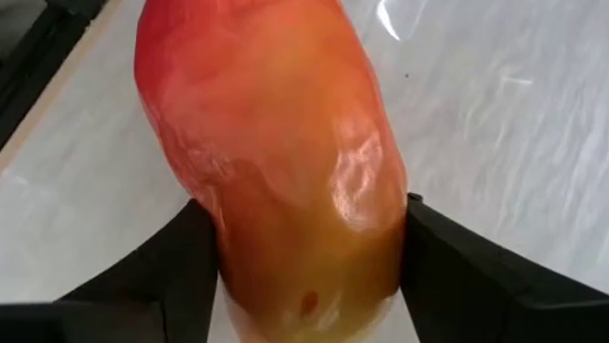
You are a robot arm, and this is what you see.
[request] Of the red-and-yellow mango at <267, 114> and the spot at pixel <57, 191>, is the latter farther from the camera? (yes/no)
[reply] yes
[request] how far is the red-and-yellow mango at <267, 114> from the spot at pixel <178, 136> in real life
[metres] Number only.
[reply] 0.02
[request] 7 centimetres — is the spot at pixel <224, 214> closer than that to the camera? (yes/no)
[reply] no
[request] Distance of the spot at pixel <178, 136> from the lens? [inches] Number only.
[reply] 4
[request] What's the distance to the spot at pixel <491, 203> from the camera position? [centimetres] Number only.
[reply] 14
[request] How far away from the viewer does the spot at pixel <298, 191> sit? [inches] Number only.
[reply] 3
